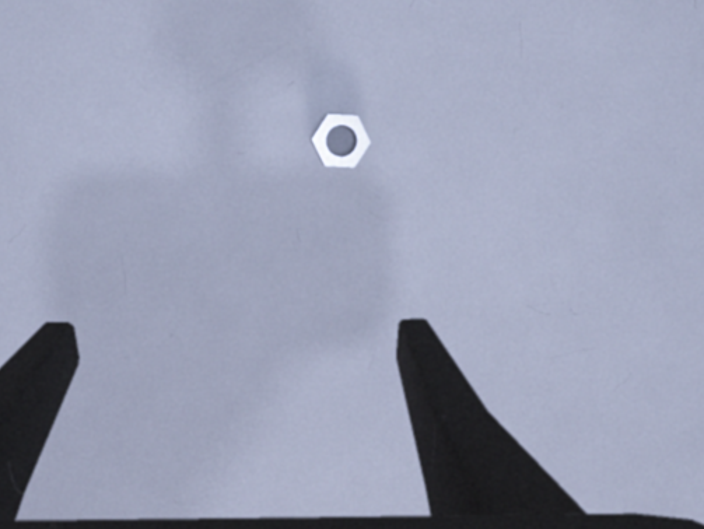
depth of the nut at (357, 144) -> approx. 198 mm
Say the depth of the spot at pixel (364, 179). -> approx. 209 mm
Let me check the distance from the nut at (357, 144) to the spot at pixel (629, 389). -> approx. 132 mm
What depth would a depth sensor at the camera report for the spot at pixel (198, 107)? -> approx. 196 mm
Find the distance between the spot at pixel (98, 114) and the camera. -> approx. 192 mm
the depth at the spot at pixel (254, 224)? -> approx. 206 mm
